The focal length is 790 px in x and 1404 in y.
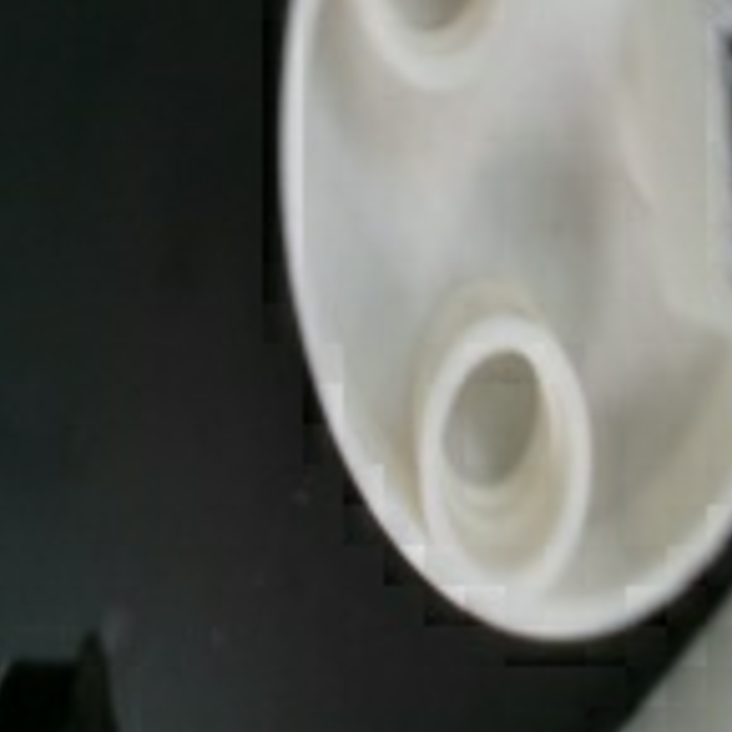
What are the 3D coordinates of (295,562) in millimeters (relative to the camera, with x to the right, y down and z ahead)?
(-16, 25, 186)

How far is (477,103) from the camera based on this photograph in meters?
0.161

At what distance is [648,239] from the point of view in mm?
167

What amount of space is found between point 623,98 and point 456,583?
66 millimetres

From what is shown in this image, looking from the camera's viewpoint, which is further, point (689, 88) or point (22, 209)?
point (22, 209)

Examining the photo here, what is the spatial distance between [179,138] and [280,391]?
38mm

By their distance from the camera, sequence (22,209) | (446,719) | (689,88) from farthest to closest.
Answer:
(446,719)
(22,209)
(689,88)

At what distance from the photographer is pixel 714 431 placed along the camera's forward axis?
16.2 centimetres

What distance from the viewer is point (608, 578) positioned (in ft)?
0.518

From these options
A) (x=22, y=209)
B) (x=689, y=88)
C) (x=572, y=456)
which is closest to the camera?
(x=689, y=88)

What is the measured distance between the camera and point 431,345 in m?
0.162

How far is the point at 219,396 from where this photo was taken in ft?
0.587

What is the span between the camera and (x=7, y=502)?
0.181 m

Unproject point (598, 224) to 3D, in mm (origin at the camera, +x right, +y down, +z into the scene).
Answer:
(49, -17, 166)

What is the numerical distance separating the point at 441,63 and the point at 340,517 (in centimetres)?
6.9

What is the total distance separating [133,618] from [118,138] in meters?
0.062

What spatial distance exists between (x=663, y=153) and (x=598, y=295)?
32 mm

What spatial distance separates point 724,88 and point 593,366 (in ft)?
0.182

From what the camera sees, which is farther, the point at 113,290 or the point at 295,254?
the point at 113,290

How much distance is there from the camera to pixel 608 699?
0.193m

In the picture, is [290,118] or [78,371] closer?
[290,118]

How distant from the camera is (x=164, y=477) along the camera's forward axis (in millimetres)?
182

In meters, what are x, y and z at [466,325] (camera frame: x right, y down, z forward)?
(0.019, -0.004, 0.152)
